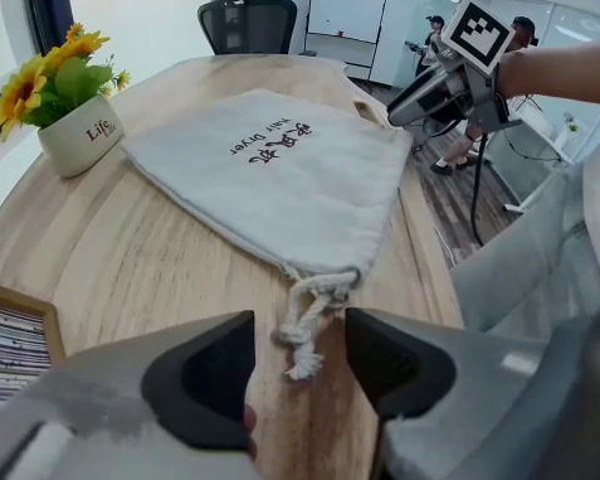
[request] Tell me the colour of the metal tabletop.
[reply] It's light brown wood, not metal.
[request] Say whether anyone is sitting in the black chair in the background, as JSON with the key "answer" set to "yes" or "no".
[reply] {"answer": "no"}
[request] Report the depth value at the spot at pixel (195, 127).
[reply] Depth: 0.193 m.
[request] Tell me the distance between the camera and the spot at pixel (355, 56).
[reply] The camera is 2.287 m from the spot at pixel (355, 56).
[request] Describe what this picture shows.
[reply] A gripper's dark-tipped jaws reach toward the cord of a white cloth bag labelled "Hair Dryer" on a wooden table, with a pot of yellow flowers nearby and people in the background.
[request] How far is the spot at pixel (371, 158) from where the picture was taken?
[reply] Depth: 0.190 m.
[request] i need the depth for the knotted drawstring at (305, 321)
[reply] Looks like 0.105 m.
